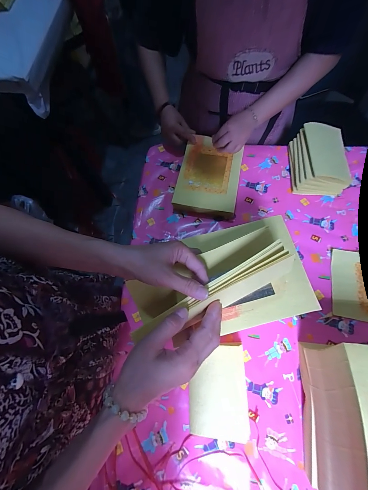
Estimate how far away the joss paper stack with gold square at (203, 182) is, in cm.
63.6
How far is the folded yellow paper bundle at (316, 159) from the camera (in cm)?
61.2
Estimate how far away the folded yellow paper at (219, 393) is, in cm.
47.0
